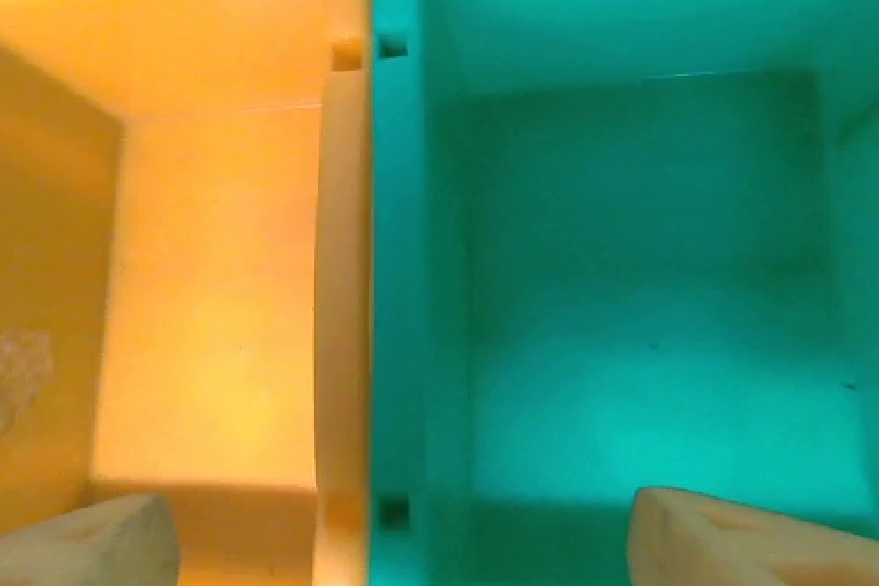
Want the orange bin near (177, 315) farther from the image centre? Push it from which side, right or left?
right
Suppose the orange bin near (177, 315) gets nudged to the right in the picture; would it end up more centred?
yes
